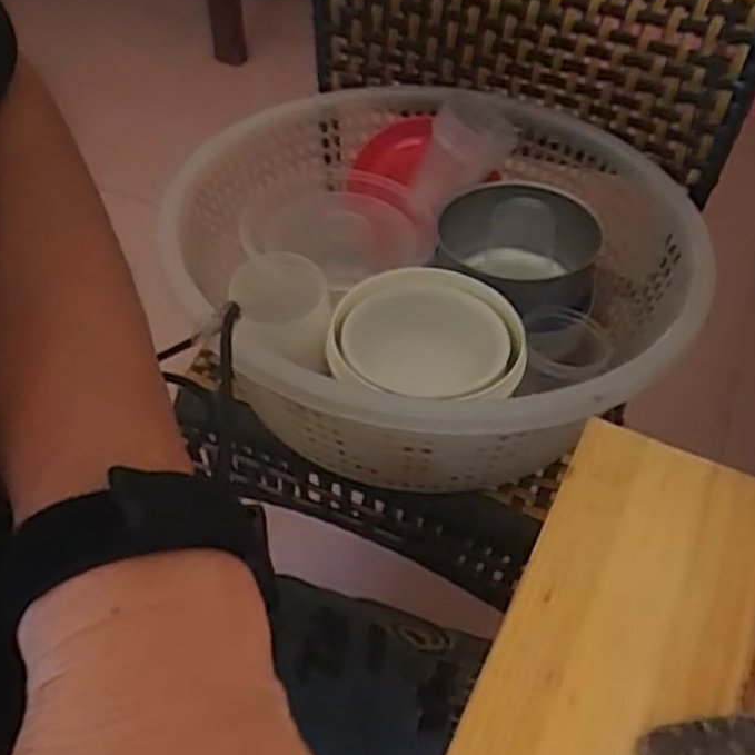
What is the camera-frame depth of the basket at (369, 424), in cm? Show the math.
Edge pixels: (166, 273), (717, 273)
Actual size parallel to the image plane ≈ 39.8 cm
Size in the image = 717 − 166 = 551 px
Focal length ≈ 830 px
Distance from the camera = focal length × actual size / size in the image = 830 × 39.8 / 551 = 60.0 cm
